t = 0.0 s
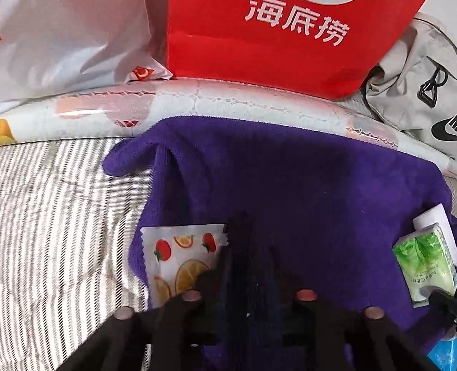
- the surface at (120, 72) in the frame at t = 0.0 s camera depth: 15.9 cm
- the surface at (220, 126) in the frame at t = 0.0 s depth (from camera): 14.7 cm
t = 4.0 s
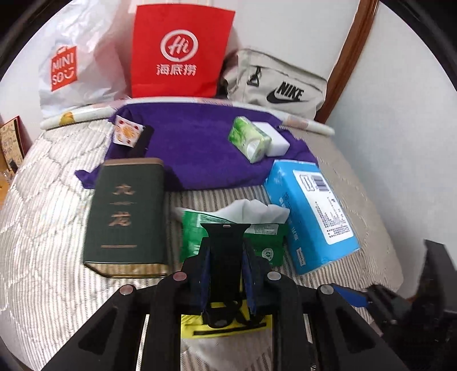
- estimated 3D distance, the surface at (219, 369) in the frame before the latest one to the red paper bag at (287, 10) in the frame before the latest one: 27.1 cm
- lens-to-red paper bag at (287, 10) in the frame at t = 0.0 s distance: 14.1 cm
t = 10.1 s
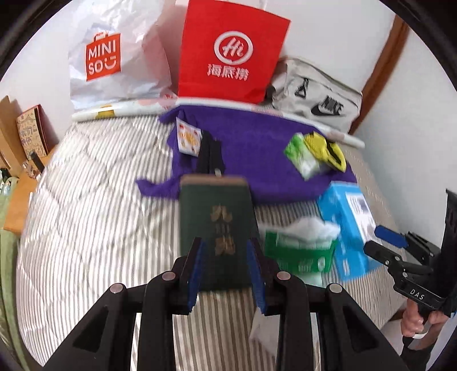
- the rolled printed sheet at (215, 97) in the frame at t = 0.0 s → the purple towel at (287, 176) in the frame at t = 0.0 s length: 8.4 cm
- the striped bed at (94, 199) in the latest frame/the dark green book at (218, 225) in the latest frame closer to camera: the dark green book
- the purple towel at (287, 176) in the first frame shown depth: 17.2 cm
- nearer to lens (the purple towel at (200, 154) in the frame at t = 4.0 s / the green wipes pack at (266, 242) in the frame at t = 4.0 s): the green wipes pack
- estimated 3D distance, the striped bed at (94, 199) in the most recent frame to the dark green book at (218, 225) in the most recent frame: 19.7 cm
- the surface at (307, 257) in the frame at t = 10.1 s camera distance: 20.8 cm
